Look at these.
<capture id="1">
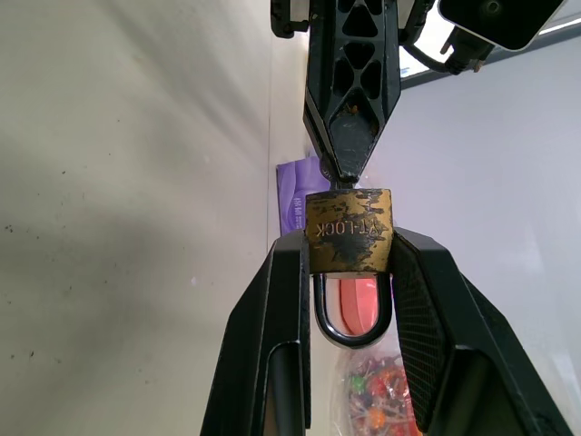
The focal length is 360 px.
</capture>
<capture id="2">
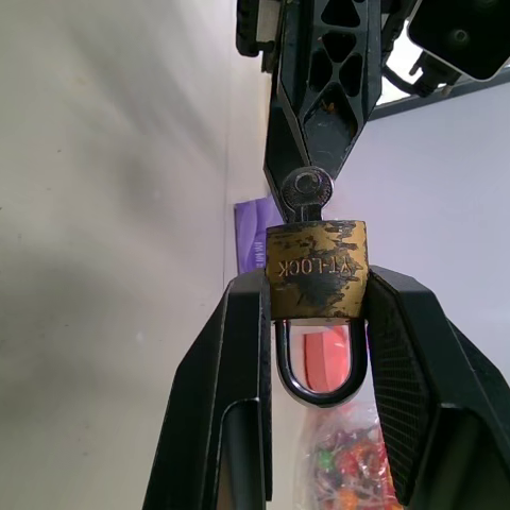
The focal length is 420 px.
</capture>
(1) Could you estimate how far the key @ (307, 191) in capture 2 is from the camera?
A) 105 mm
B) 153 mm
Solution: A
